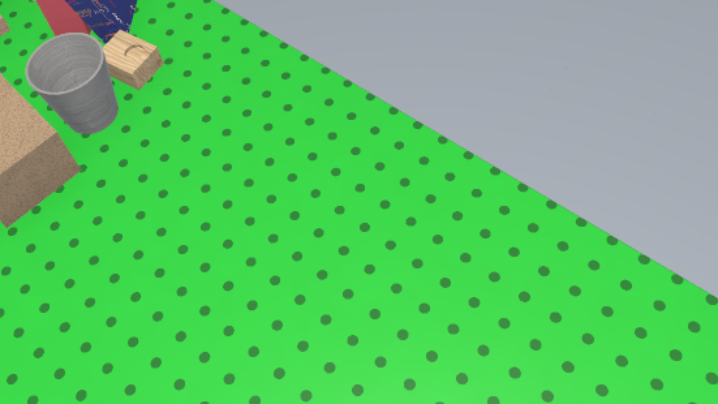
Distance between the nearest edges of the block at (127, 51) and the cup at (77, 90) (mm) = 18
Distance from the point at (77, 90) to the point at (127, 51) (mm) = 125
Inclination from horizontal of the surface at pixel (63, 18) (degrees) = 90
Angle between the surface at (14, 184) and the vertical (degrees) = 0
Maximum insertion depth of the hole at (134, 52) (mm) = 5
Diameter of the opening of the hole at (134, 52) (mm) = 24
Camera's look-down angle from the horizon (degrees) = 59
